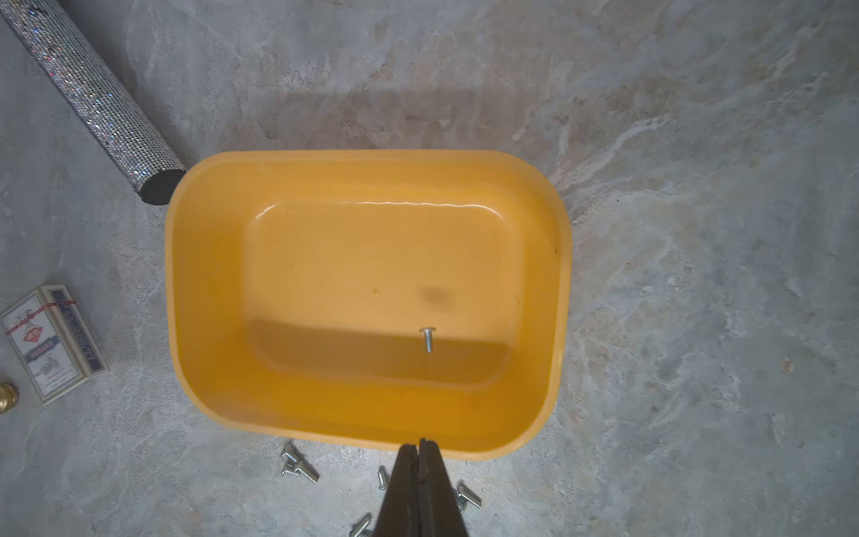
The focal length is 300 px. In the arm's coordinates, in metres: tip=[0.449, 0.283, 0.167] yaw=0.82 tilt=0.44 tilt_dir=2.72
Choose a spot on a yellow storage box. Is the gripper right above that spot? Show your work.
Yellow storage box: pixel (177, 279)
Spot straight below the gripper: (446, 344)
Error right in the image ~ -0.173 m
Error up in the image ~ 0.048 m
Image right, in the arm's axes = (cos(yaw), sin(yaw)) = (cos(0.82), sin(0.82)) = (0.682, 0.731)
Image up, in the arm's axes = (-sin(yaw), cos(yaw)) = (-0.731, 0.682)
Move = error right * image right + error up * image up = -0.173 * (0.682, 0.731) + 0.048 * (-0.731, 0.682) = (-0.153, -0.094) m
Target = tip + move = (0.449, 0.283) + (-0.153, -0.094) = (0.296, 0.189) m
Length of the move = sqrt((-0.153)**2 + (-0.094)**2) = 0.180 m
Lined up (within 0.02 m)? 0.180 >= 0.02, so no
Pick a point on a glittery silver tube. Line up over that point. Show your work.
Glittery silver tube: pixel (93, 93)
Spot straight below the gripper: (446, 344)
Error right in the image ~ -0.263 m
Error up in the image ~ 0.177 m
Image right, in the arm's axes = (cos(yaw), sin(yaw)) = (cos(0.82), sin(0.82)) = (0.682, 0.731)
Image up, in the arm's axes = (-sin(yaw), cos(yaw)) = (-0.731, 0.682)
Move = error right * image right + error up * image up = -0.263 * (0.682, 0.731) + 0.177 * (-0.731, 0.682) = (-0.309, -0.072) m
Target = tip + move = (0.449, 0.283) + (-0.309, -0.072) = (0.140, 0.211) m
Length of the move = sqrt((-0.309)**2 + (-0.072)**2) = 0.317 m
Lined up before moving (within 0.02 m)? 0.317 >= 0.02, so no
